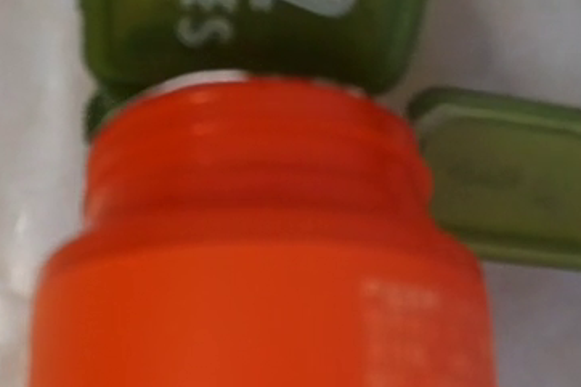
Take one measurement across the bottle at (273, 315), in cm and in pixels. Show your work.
Real size ≈ 4.5 cm
Opposite edges: (36, 315), (487, 315)
Apparent size = 487 − 36 = 451 px
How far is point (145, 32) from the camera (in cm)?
11.4
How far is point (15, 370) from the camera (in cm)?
13.5
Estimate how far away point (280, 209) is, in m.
0.072
